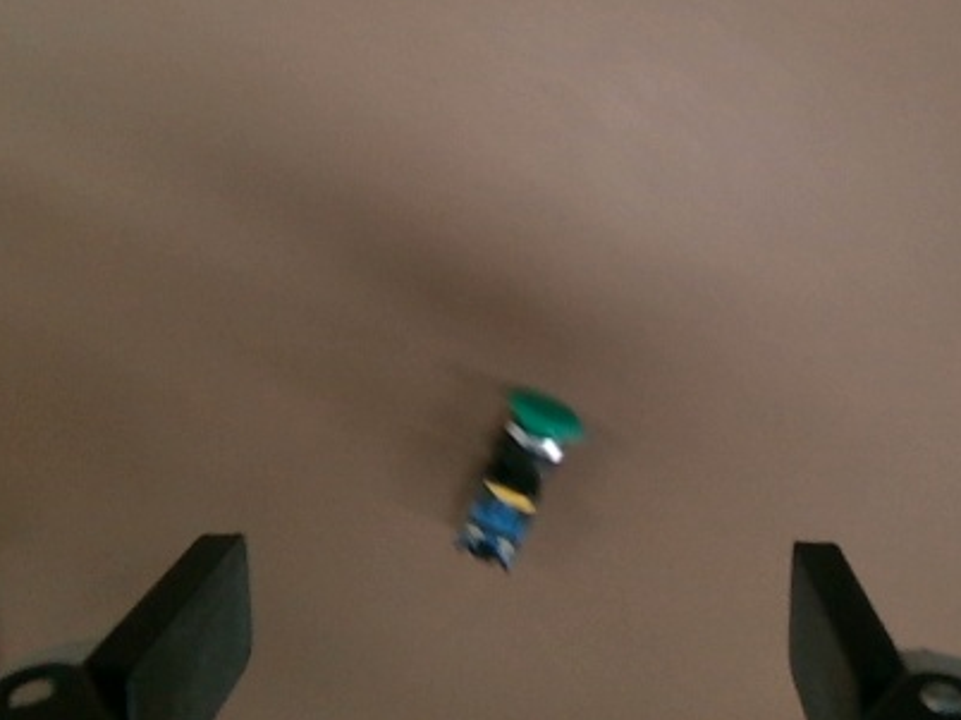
(1) By how much, and which way, is the green button off to the side of the gripper in meters? Digits only. Positive means left.
Solution: +0.021
(2) How much more forward travel do the fingers need to be level with the green button in meters? Digits only.
Solution: 0.267
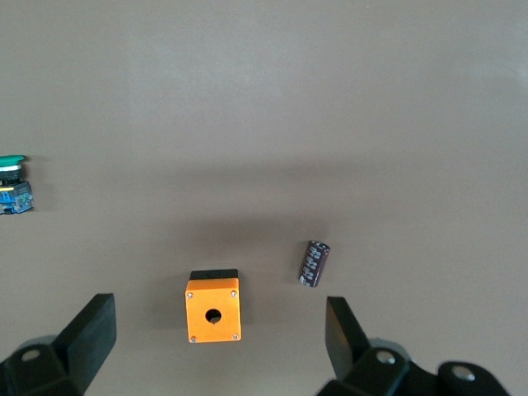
(3) By how much, and which way, is the green-capped button off to the side of the gripper in meters? Digits only. Positive means left.
Solution: +0.306
(4) How much more forward travel do the fingers need to be level with the dark capacitor in meters? Digits only.
Solution: 0.348
